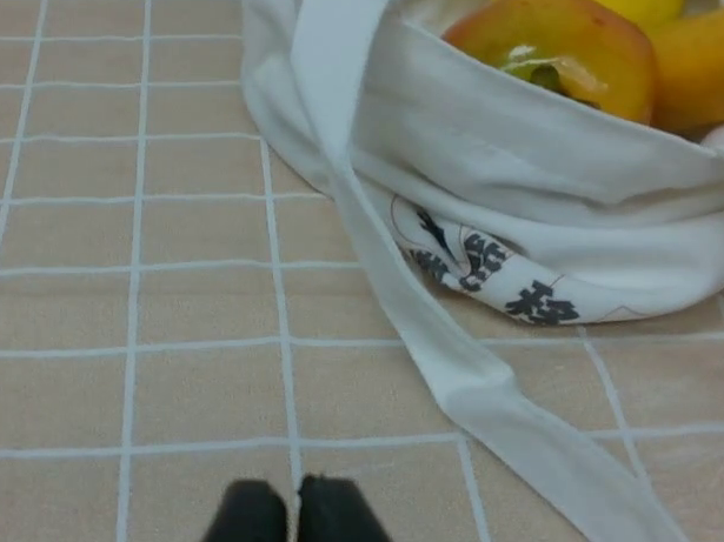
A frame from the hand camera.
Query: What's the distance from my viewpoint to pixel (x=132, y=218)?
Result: 362 mm
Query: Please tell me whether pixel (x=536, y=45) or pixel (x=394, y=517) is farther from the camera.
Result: pixel (x=536, y=45)
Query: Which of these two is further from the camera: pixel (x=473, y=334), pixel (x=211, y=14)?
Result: pixel (x=211, y=14)
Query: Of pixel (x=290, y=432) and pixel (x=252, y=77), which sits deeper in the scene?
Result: pixel (x=252, y=77)
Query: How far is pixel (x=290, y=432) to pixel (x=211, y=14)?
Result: 245 mm
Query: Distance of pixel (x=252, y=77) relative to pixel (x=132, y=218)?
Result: 75 mm
